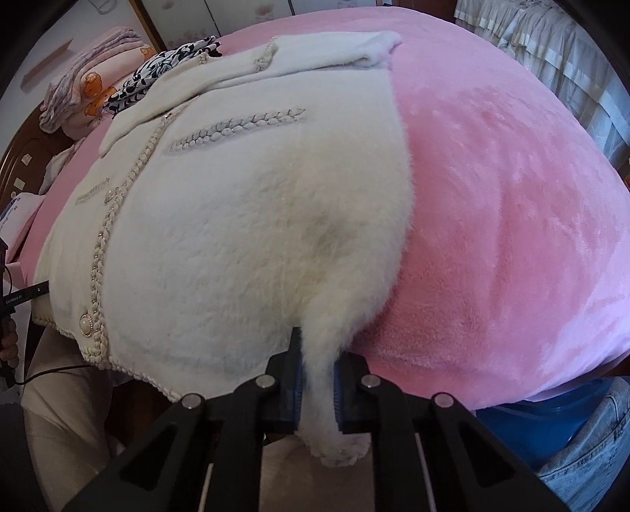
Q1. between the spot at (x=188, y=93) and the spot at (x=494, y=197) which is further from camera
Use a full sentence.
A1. Of the two, the spot at (x=188, y=93) and the spot at (x=494, y=197), the farther is the spot at (x=188, y=93).

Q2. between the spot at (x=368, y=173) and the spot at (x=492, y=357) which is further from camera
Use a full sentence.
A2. Of the two, the spot at (x=368, y=173) and the spot at (x=492, y=357), the farther is the spot at (x=368, y=173).

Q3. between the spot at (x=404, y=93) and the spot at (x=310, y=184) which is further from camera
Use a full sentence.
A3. Of the two, the spot at (x=404, y=93) and the spot at (x=310, y=184), the farther is the spot at (x=404, y=93).

